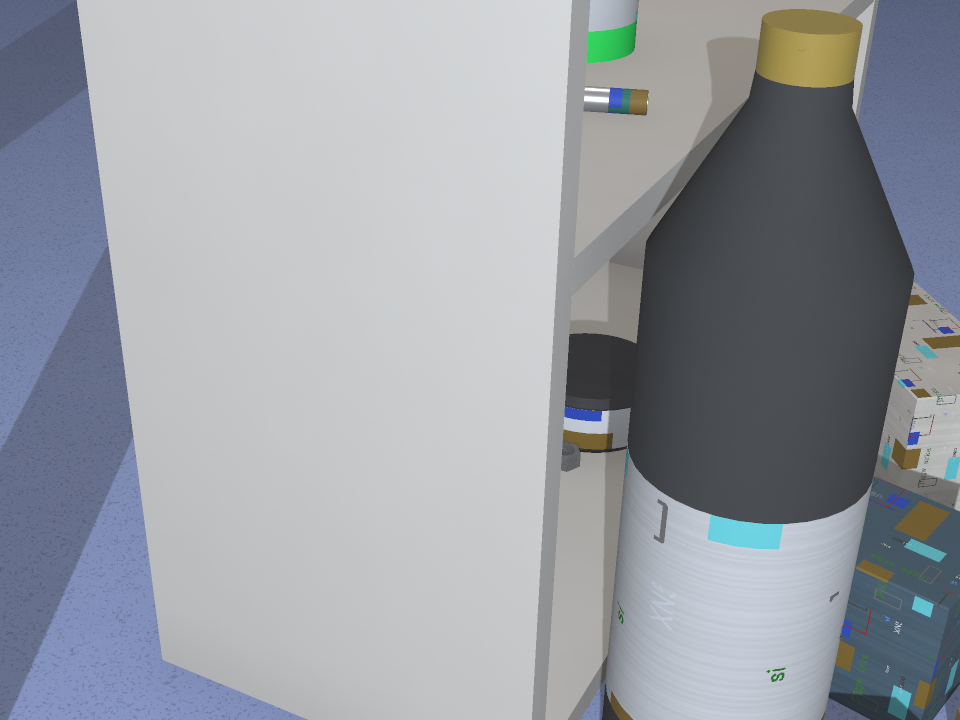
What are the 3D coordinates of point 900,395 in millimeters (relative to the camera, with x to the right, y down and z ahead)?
(219, 18, 672)

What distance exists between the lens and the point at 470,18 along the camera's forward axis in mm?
378

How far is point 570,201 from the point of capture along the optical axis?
1.307 ft

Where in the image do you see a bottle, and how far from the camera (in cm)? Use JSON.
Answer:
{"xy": [758, 399], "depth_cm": 40.8}

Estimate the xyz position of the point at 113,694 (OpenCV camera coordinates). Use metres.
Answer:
(-0.162, 0.148, 0.570)

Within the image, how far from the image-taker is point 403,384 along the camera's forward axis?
0.451 meters

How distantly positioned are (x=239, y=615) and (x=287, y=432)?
0.106 m

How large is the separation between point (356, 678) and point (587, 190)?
22.2 centimetres

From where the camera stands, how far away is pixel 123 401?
78.6 centimetres

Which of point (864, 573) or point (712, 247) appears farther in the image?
point (864, 573)

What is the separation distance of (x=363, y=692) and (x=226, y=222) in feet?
0.676

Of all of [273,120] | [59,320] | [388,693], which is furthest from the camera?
[59,320]

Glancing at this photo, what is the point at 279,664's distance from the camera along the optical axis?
0.552m

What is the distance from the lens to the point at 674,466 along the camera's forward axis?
17.16 inches

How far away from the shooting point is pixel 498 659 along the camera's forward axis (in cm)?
48.9

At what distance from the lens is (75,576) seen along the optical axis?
640 mm

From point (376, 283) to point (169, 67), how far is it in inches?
4.00

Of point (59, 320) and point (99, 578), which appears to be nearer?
point (99, 578)
